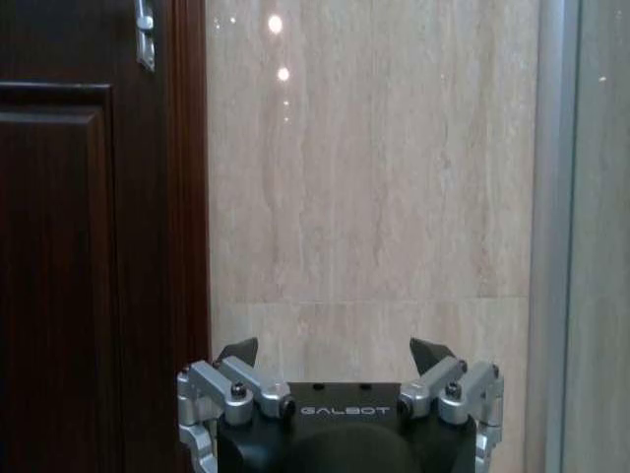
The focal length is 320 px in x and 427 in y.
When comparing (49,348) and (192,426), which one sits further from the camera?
(49,348)

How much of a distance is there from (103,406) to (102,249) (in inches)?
8.53

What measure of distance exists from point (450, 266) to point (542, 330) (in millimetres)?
156

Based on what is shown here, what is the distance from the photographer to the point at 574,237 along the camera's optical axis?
18.97 inches

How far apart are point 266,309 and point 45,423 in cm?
45.9

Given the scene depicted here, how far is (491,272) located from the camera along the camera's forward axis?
1.673 feet

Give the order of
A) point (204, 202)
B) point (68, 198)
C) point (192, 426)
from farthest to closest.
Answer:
point (68, 198) > point (204, 202) > point (192, 426)

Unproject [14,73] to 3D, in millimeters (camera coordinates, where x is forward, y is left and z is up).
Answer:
(539, 518, 211)

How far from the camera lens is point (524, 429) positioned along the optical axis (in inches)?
20.33

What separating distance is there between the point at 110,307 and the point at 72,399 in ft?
0.482

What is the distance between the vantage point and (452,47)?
492 millimetres

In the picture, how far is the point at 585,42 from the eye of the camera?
1.543ft

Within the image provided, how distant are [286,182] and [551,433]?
0.490 meters

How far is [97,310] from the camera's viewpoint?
0.567 m

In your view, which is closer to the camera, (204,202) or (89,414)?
(204,202)

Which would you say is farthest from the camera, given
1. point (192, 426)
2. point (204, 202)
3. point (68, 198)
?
point (68, 198)

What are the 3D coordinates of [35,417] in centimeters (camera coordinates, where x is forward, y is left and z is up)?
(57.1, 51.3, -24.1)

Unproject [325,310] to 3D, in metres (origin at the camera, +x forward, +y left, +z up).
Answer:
(0.492, -0.009, -0.082)

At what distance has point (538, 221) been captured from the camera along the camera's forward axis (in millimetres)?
499

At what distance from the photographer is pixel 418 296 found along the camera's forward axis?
50.2 centimetres

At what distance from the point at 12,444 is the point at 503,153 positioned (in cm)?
93.1

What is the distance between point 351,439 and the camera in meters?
0.114

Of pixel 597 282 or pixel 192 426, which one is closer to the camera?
pixel 192 426
